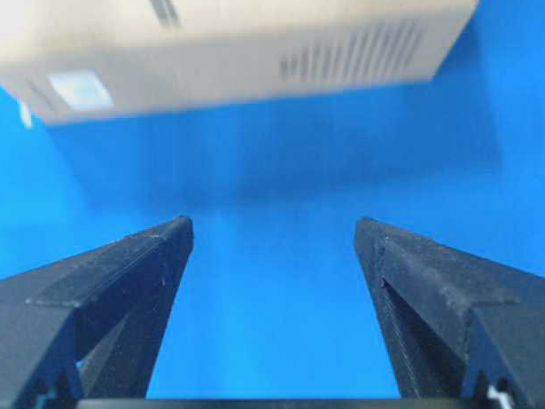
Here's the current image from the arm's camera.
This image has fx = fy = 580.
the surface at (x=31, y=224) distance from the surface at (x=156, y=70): 10.4 cm
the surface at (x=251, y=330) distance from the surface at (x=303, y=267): 4.1 cm
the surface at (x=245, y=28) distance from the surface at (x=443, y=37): 9.6 cm
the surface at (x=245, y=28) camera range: 24.1 cm
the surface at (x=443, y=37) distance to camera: 27.1 cm
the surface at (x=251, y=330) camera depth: 28.4 cm
